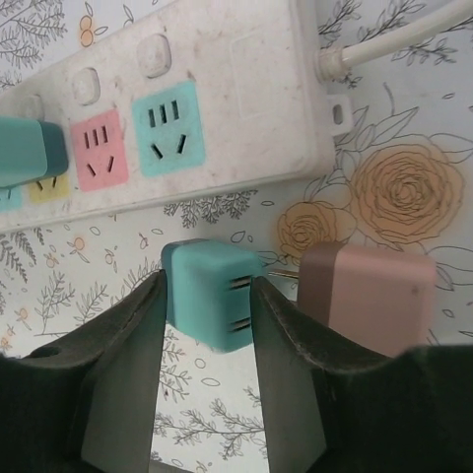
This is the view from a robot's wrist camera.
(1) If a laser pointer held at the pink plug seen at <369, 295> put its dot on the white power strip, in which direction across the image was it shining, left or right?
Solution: left
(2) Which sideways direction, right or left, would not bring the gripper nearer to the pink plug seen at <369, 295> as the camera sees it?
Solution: left
